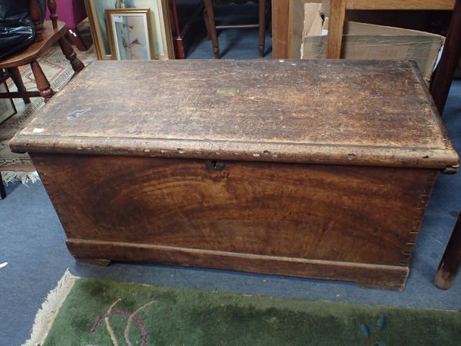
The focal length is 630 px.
> Give an estimate of the distance between the chest lid at (247, 112) and the cardboard box at (371, 41).
(1) 134 cm (2) 70 cm
2
> How long is the cardboard box at (371, 41), as best you can tell?
(1) 49 cm (2) 32 cm
1
> Which is nearest the camera out of the chest lid and the cardboard box at (371, 41)?
(1) the chest lid (2) the cardboard box
1
> What's the span of the chest lid along its longest direction?
(1) 214 cm (2) 116 cm
2
